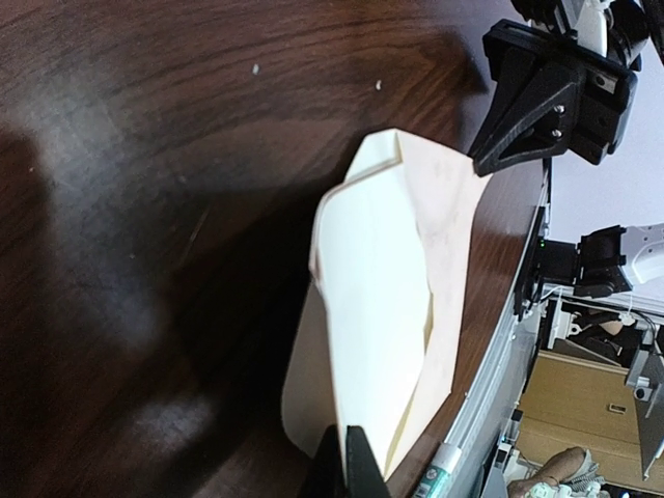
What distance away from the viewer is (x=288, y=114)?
0.087 metres

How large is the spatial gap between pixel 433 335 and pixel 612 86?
179mm

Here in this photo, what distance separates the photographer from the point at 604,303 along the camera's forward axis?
622 millimetres

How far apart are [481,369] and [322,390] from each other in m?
0.283

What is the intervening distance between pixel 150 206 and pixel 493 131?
172 millimetres

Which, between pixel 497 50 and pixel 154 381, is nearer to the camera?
pixel 154 381

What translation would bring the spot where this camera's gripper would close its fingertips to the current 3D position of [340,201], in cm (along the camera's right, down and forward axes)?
(-0.1, -6.9, 0.4)

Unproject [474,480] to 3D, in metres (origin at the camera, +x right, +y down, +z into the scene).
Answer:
(0.227, 0.375, 0.482)

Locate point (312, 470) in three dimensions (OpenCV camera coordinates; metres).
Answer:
(-0.006, 0.048, 0.069)

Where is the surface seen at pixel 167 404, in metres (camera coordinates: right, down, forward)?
(-0.041, 0.034, 0.071)

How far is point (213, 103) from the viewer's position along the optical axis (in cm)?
7.0

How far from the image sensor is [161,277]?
6.7 centimetres

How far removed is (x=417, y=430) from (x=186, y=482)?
0.531 feet

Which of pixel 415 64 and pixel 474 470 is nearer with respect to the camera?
pixel 415 64

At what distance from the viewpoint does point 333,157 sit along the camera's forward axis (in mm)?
104

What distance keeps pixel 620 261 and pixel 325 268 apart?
421 mm

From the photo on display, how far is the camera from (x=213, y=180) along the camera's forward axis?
0.074m

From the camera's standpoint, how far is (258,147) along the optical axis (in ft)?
0.269

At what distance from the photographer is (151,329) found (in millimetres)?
67

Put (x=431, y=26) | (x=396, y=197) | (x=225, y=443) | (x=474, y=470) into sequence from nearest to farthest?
(x=225, y=443) → (x=396, y=197) → (x=431, y=26) → (x=474, y=470)

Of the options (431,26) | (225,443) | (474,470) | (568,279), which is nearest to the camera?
(225,443)

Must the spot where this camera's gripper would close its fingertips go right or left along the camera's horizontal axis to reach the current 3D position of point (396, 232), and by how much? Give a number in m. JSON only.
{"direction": "right", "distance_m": 0.019}

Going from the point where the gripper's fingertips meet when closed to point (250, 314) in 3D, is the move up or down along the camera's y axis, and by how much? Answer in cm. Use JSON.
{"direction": "up", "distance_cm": 3.9}

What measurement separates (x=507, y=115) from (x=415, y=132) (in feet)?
0.220

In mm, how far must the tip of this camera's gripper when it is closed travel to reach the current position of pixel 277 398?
24

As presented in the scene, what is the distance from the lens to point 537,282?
42.2 cm

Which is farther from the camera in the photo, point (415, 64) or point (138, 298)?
point (415, 64)
